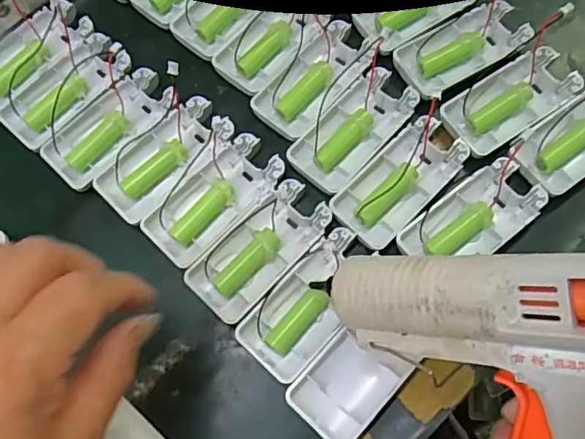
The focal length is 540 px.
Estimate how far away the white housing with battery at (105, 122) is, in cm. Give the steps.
Endpoints: (54, 170), (156, 73)
Real size: about 9.8 cm
Apparent size = sqrt((156 - 54)^2 + (170 - 73)^2) = 141 px
Depth = focal length * real size / apparent size = 540 * 9.8 / 141 = 37.5 cm
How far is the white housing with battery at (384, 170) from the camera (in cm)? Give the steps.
Endpoints: (461, 140), (361, 242)
Real size: about 9.2 cm
Apparent size = sqrt((461 - 361)^2 + (242 - 140)^2) = 143 px
Depth = focal length * real size / apparent size = 540 * 9.2 / 143 = 34.7 cm
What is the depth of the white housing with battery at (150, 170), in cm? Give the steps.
Endpoints: (211, 103), (112, 208)
Real size: about 9.6 cm
Apparent size = sqrt((211 - 112)^2 + (208 - 103)^2) = 144 px
Depth = focal length * real size / apparent size = 540 * 9.6 / 144 = 36.0 cm
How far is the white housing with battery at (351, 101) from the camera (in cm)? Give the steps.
Endpoints: (410, 86), (312, 184)
Real size: about 9.3 cm
Apparent size = sqrt((410 - 312)^2 + (184 - 86)^2) = 139 px
Depth = focal length * real size / apparent size = 540 * 9.3 / 139 = 36.1 cm
